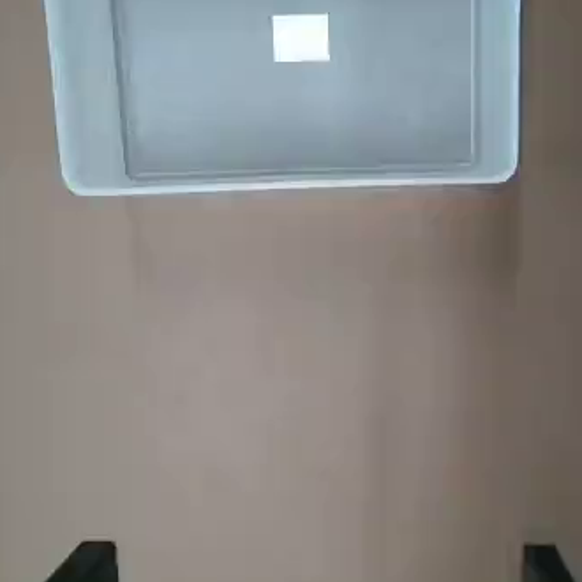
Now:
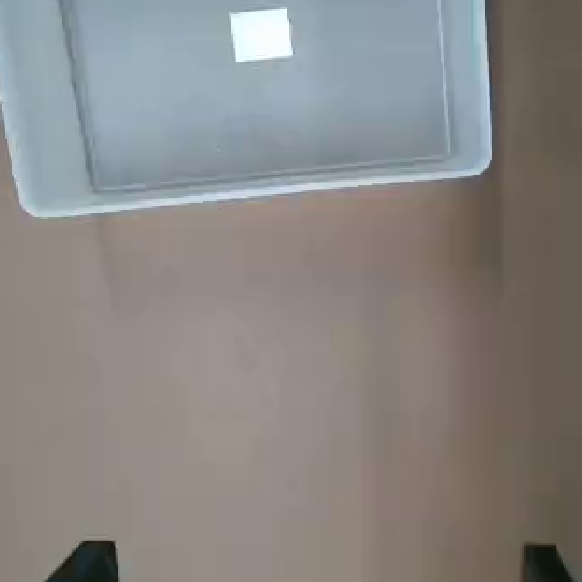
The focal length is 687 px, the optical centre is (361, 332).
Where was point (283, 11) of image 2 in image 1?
[323, 17]
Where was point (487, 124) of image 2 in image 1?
[510, 136]
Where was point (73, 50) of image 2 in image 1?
[118, 38]
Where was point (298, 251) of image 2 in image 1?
[319, 244]
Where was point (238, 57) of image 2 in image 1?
[277, 57]
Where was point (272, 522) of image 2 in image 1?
[274, 504]
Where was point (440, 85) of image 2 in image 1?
[464, 98]
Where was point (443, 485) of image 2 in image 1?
[440, 478]
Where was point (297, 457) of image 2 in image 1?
[302, 442]
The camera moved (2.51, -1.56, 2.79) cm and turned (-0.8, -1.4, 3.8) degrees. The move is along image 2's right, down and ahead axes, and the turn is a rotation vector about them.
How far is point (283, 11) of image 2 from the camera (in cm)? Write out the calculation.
Same point in image 1: (323, 17)
Lens distortion: small
Corrected for the turn = (323, 17) rotated by (0.8, 1.4, -3.8) degrees = (318, 8)
Shift in x = 318 - 283 = 35 px
Pixels from centre = 318 - 361 = -43 px
Depth = (focal length * move right - pixels from centre * move ahead) / shift = (687 * 2.51 - (-43) * 2.79) / 35 = (1724.37 - (-119.97)) / 35 = 1844.34 / 35 = 52.7 cm
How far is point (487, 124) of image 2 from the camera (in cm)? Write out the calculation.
Same point in image 1: (510, 136)
Lens distortion: small
Corrected for the turn = (510, 136) rotated by (0.8, 1.4, -3.8) degrees = (515, 114)
Shift in x = 515 - 487 = 28 px
Pixels from centre = 515 - 361 = 154 px
Depth = (focal length * move right - pixels from centre * move ahead) / shift = (687 * 2.51 - 154 * 2.79) / 28 = (1724.37 - 429.66) / 28 = 1294.71 / 28 = 46.2 cm
